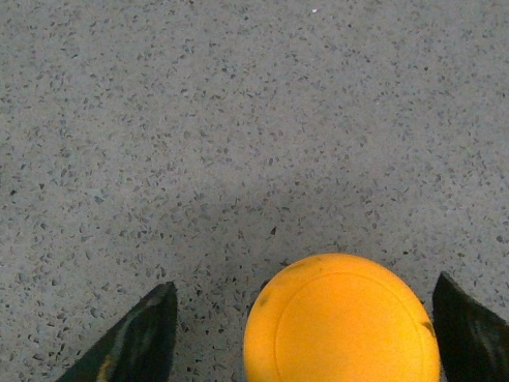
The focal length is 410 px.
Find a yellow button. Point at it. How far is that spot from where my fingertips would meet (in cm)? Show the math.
Where the fingertips would meet: at (295, 291), depth ≈ 10.2 cm
Yellow button: at (340, 351), depth ≈ 7.7 cm
Forward = object depth − fingertip depth = 7.7 − 10.2 = -2.5 cm
Right of the fingertips ≈ 0.6 cm
Down from the fingertips ≈ 0.6 cm
Straight-line distance = √(forward² + right² + down²) = √((-2.5)² + 0.6² + 0.6²) = 2.6 cm
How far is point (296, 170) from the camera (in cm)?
17.9
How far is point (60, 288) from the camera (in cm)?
14.6
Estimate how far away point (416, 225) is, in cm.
17.5
